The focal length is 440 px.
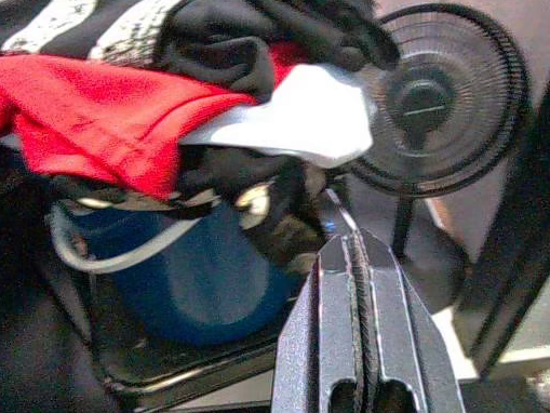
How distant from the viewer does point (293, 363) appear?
7.4 cm

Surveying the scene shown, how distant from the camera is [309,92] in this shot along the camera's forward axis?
308mm

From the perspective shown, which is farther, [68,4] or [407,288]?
[68,4]

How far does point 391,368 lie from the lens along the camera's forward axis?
0.07m

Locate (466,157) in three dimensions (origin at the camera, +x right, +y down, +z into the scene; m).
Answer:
(0.340, -0.088, 0.771)

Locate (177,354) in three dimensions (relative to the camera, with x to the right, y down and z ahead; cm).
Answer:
(-12.5, 19.0, 58.2)

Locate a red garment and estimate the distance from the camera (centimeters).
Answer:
(86, 111), 27.5 centimeters

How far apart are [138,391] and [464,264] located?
0.72 metres

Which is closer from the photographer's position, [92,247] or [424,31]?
[92,247]

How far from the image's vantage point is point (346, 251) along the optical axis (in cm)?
9.8

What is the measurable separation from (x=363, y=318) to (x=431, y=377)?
16mm

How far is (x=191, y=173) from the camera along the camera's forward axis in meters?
0.29

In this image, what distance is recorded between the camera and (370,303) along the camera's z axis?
8.1cm

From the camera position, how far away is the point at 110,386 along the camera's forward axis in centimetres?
58.6

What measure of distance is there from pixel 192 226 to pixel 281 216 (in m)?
0.13

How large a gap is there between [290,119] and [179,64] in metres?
0.08

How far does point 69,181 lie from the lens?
0.966 feet

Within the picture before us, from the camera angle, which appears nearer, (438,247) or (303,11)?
(303,11)
